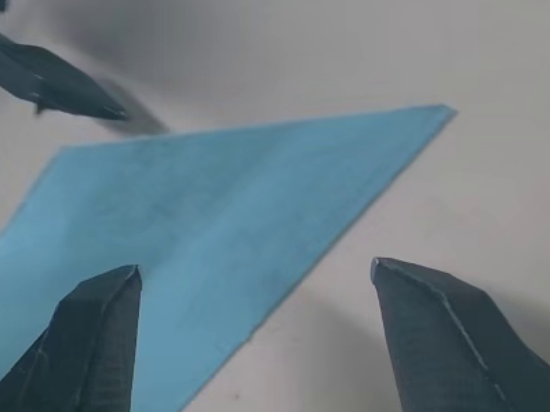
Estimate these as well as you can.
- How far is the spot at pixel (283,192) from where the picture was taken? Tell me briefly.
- Looking through the camera, the spot at pixel (283,192) is about 0.159 m away.
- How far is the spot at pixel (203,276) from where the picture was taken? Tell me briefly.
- Looking through the camera, the spot at pixel (203,276) is about 0.161 m away.
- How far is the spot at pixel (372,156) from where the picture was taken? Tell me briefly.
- Looking through the camera, the spot at pixel (372,156) is about 0.150 m away.
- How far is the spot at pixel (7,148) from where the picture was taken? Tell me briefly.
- Looking through the camera, the spot at pixel (7,148) is about 0.235 m away.
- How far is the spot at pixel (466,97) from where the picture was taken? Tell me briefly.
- Looking through the camera, the spot at pixel (466,97) is about 0.146 m away.
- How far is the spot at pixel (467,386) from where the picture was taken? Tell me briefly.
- Looking through the camera, the spot at pixel (467,386) is about 0.069 m away.
